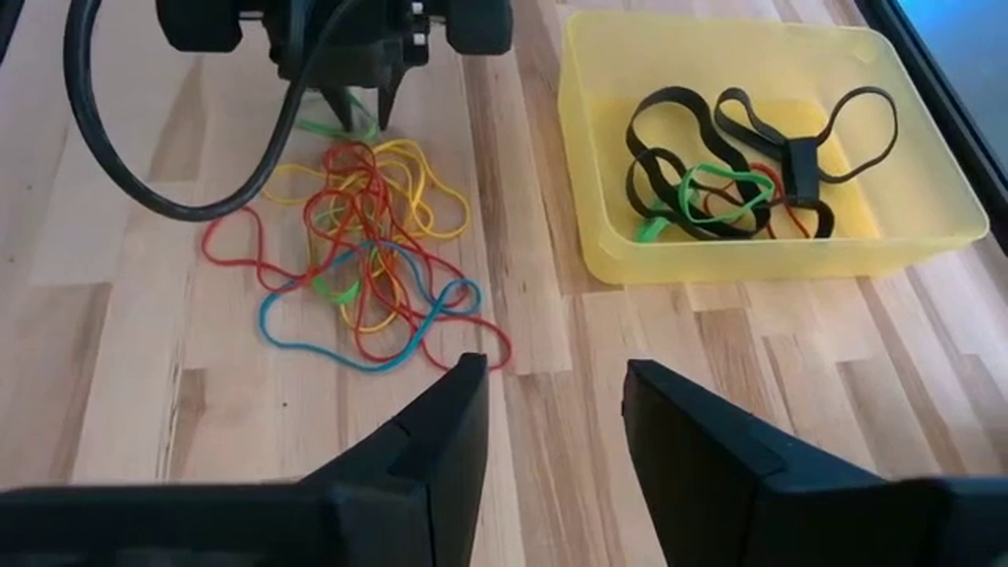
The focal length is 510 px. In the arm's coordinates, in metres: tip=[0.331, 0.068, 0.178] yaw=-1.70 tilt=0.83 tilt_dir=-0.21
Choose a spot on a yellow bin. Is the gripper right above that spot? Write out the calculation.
Yellow bin: pixel (907, 211)
Where the gripper would land: (503, 473)
Gap right in the picture ≈ 0.293 m
Gap up in the picture ≈ 0.183 m
Picture right, in the arm's axes = (cos(yaw), sin(yaw)) = (cos(-1.70), sin(-1.70)) = (-0.129, -0.992)
Picture up, in the arm's axes = (-sin(yaw), cos(yaw)) = (0.992, -0.129)
Move = gap right × picture right + gap up × picture up = 0.293 × (-0.129, -0.992) + 0.183 × (0.992, -0.129) = (0.144, -0.314) m
New position = tip + move = (0.331, 0.068) + (0.144, -0.314) = (0.475, -0.246) m
Distance to move = √(0.144² + (-0.314)²) = 0.345 m
Lined up (within 0.02 m)? 0.345 ≥ 0.02, so no
